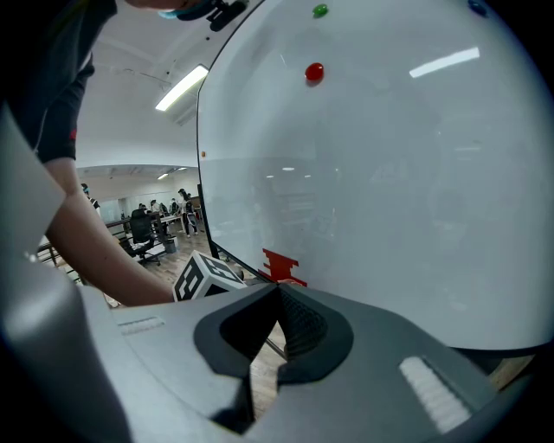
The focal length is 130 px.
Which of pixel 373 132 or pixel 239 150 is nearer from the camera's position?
pixel 373 132

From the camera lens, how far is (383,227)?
0.126 meters

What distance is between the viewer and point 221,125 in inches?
13.88

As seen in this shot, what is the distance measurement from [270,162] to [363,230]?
18.9 cm

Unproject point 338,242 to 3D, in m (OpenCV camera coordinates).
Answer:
(0.082, 0.034, 0.170)

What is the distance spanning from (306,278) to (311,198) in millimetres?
143

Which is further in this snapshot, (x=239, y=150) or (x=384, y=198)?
(x=239, y=150)

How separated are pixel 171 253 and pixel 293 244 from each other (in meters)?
3.469

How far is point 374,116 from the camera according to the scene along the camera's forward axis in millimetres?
103

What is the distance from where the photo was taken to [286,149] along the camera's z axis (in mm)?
200

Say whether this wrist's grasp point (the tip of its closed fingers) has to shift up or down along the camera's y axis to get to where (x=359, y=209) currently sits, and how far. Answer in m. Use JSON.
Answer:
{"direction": "up", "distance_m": 0.063}

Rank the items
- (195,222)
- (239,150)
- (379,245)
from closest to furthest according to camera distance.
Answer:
(379,245) < (239,150) < (195,222)

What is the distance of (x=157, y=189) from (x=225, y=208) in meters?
4.468

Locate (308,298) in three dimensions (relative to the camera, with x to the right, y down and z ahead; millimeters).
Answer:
(19, 52, 77)

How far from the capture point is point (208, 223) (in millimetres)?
651

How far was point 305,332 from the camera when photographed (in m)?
0.067

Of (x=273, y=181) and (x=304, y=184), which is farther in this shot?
(x=273, y=181)

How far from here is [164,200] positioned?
3.283 m

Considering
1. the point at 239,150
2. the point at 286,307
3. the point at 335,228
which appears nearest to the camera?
the point at 286,307

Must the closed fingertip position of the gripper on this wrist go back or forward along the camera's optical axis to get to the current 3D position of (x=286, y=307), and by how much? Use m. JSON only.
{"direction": "back", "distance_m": 0.020}

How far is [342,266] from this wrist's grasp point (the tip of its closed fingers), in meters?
0.118

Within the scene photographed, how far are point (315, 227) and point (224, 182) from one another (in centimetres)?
33.3

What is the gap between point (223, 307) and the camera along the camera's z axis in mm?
63

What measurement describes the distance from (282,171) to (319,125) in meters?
0.093

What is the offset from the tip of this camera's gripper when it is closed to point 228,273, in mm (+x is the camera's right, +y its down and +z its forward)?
(-59, 21, 53)

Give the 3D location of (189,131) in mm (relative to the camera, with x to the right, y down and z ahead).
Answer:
(-2596, -2482, 2934)

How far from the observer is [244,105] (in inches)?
9.87
